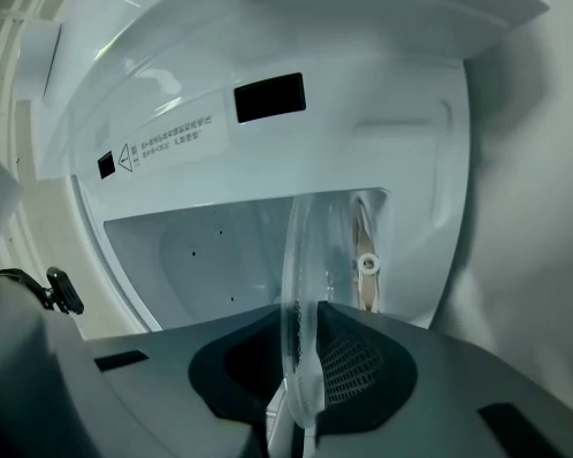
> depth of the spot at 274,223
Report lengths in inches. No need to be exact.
14 inches
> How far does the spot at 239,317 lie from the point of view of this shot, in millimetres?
86 millimetres
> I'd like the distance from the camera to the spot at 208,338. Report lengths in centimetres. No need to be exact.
6 centimetres
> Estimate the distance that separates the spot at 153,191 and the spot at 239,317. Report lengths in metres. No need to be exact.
0.07 metres
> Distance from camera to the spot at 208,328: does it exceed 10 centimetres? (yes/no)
no
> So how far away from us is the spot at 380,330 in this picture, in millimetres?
64 millimetres
